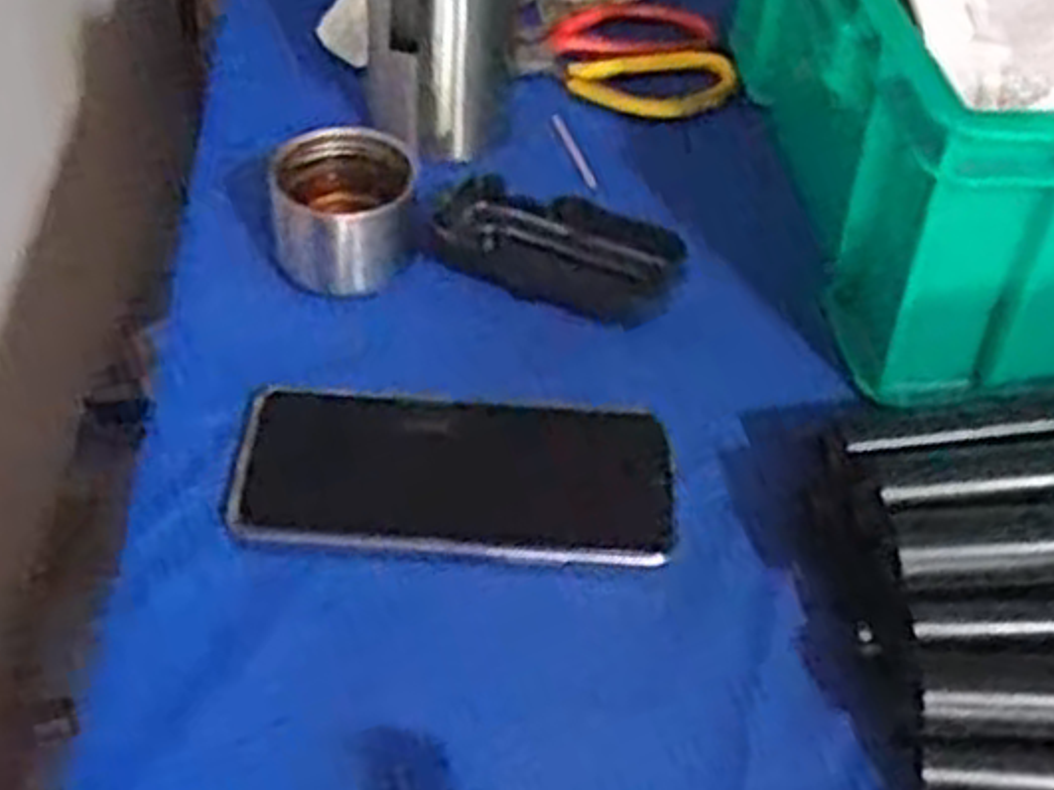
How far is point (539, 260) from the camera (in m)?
0.648
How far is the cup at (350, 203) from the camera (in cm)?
65.3
